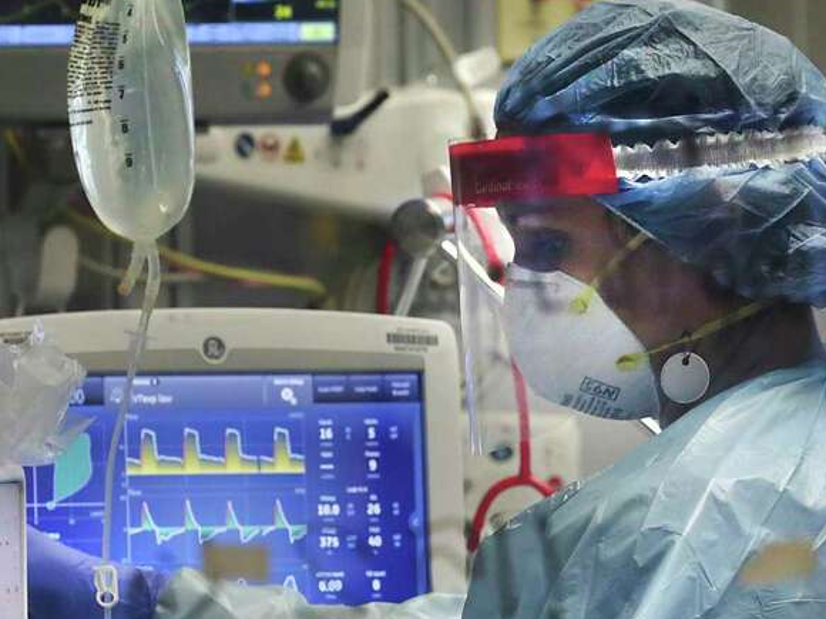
Q1. What's the depth to the blue bouffant surgical cap at pixel (725, 128)?
A1. Maybe 1.56 m.

Q2. From the camera's point of view, is the point at (368, 366) or the face shield at pixel (577, 263) farther away?
A2. The point at (368, 366) is more distant.

Q3. If you measured from the camera, would the patient monitor at pixel (247, 507) or the red face shield headband at pixel (531, 168) be closer?
A3. The red face shield headband is nearer the lens.

Q4. Estimate the camera's range to the point at (155, 487).
A4. 1.89 m, roughly.

Q5. Give me the difference in range between the point at (370, 584) and the point at (568, 90), the first being farther.
A5. About 0.35 m further away.

Q6. Work out how far the red face shield headband at pixel (531, 168) is from the face shield at pixel (577, 263).
A6. About 0.07 m apart.

